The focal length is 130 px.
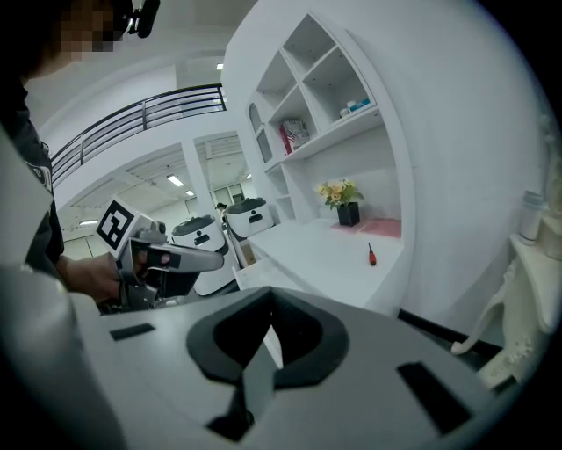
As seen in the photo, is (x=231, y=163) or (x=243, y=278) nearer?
(x=243, y=278)

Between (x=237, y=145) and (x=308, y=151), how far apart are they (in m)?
2.891

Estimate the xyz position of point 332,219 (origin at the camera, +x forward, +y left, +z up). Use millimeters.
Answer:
(950, -435, 47)

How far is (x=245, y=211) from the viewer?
152.4 centimetres

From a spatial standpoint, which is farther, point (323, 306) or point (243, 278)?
point (243, 278)

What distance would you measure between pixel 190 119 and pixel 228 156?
5.427ft

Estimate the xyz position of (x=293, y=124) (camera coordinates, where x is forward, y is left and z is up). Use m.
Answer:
(0.820, -0.139, 0.734)

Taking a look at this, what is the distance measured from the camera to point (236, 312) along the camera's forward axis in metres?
0.070

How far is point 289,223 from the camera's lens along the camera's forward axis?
1.194 m

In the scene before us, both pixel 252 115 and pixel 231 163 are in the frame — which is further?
pixel 231 163

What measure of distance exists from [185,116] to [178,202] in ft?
10.249

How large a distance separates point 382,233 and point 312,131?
83.4 cm

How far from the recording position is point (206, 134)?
183.4 cm

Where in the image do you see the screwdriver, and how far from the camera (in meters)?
(371, 256), 0.405 meters

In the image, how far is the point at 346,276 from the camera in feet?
1.273

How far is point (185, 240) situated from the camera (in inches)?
49.09

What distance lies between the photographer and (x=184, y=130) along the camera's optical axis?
5.425ft

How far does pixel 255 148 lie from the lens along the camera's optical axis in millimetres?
1718
